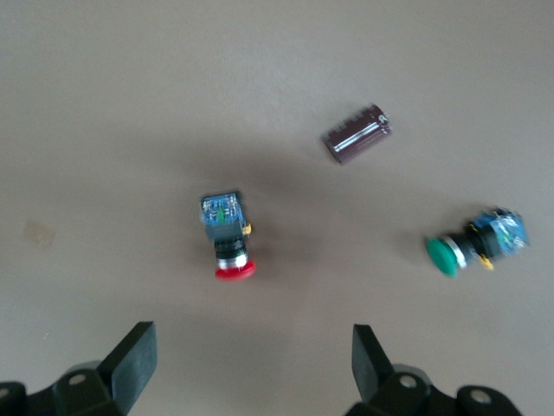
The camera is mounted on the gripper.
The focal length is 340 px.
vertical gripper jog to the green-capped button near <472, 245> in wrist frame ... up: 0.010 meters
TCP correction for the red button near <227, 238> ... left: 0.034 meters, then up: 0.018 meters
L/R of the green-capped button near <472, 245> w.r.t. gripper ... right
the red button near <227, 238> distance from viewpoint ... 0.299 meters
